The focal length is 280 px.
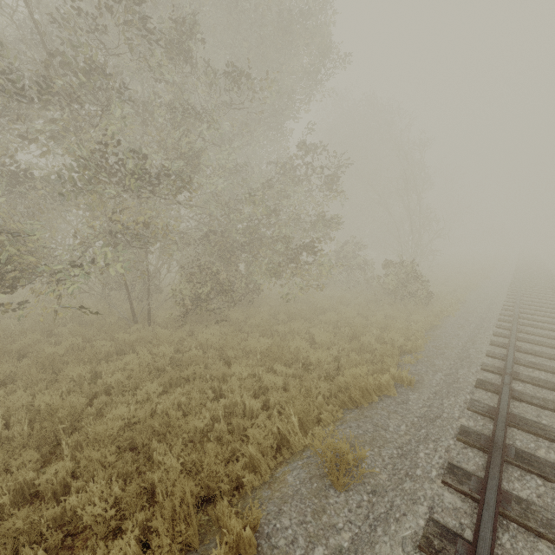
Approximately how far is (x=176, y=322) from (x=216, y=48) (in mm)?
11080

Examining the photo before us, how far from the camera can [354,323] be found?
9.77 m

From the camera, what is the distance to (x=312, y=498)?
340 cm

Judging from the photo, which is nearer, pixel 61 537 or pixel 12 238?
pixel 61 537

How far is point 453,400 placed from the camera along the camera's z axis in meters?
5.26

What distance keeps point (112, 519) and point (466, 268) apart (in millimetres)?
31576

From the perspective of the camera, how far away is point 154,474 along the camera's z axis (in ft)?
12.9

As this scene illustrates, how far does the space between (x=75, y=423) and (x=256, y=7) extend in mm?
12862

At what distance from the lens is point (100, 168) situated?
6.10m

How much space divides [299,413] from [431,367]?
148 inches

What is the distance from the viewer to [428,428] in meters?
4.54

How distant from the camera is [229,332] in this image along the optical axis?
8.66 metres

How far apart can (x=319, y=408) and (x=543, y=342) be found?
7313mm

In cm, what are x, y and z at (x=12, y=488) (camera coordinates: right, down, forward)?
(-353, 281, 370)

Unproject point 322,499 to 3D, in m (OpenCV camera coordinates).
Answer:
(0.54, 2.71, 3.38)

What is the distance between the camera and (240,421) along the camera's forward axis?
4.95 metres

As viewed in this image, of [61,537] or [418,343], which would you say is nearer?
[61,537]

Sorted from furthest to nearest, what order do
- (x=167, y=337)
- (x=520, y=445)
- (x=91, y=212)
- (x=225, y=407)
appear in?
(x=167, y=337) → (x=91, y=212) → (x=225, y=407) → (x=520, y=445)

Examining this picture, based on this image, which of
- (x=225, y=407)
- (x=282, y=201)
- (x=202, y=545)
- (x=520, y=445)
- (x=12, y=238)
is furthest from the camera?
(x=282, y=201)

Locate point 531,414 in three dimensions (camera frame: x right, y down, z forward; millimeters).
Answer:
(4456, 2415, 4875)

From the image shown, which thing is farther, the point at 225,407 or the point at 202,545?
the point at 225,407

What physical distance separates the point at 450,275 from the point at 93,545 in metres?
25.0

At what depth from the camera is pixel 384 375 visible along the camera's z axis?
5.61 metres
